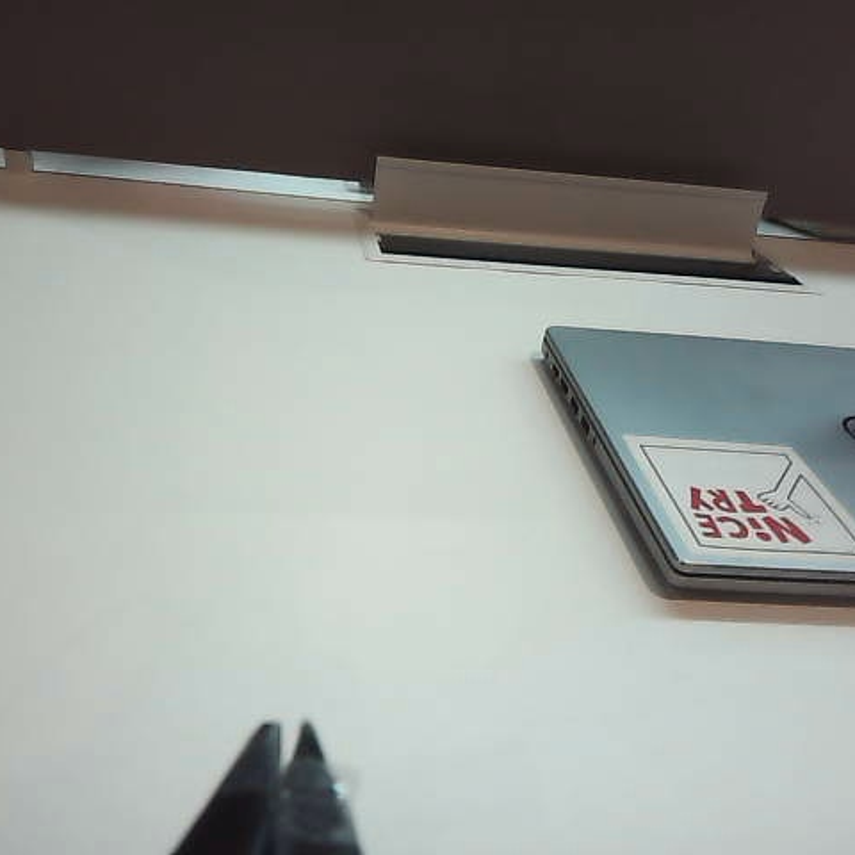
Input: distance left right from fingers to the white sticker at column 736, row 497 in cm? Number only. Count left as positive.
Output: -17.8
Input: What's the remaining forward stroke to the white sticker at column 736, row 497 in cm? Number only.
Output: 25.0
